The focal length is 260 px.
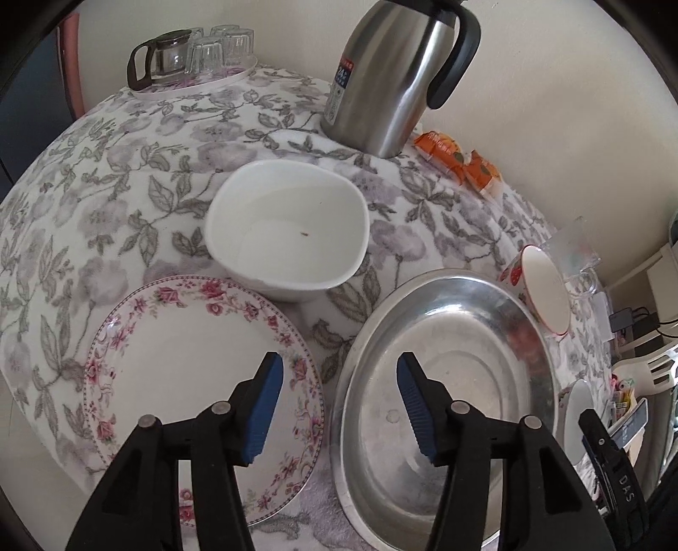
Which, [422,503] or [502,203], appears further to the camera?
[502,203]

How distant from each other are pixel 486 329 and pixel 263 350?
19.4 cm

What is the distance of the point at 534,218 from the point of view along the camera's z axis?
0.401 meters

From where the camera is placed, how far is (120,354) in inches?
5.58

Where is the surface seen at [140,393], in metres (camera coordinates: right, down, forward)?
(-0.147, 0.076, 0.141)

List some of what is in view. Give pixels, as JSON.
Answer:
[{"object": "steel basin", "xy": [445, 382]}, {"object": "floral tablecloth", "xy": [106, 178]}]

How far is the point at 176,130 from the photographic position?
0.251 meters

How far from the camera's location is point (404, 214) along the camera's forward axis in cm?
28.2

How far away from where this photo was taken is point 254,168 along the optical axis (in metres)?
0.177

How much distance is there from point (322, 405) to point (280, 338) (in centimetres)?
5.4

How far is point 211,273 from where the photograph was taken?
198 millimetres

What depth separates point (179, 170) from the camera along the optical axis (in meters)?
0.221

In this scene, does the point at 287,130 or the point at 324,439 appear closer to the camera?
the point at 324,439

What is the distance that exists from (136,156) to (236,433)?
339 millimetres

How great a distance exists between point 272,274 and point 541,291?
27.9 cm

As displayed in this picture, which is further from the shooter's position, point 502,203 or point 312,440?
point 502,203

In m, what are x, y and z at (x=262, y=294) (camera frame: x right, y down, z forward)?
(-0.054, 0.002, 0.183)

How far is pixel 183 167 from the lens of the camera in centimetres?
22.3
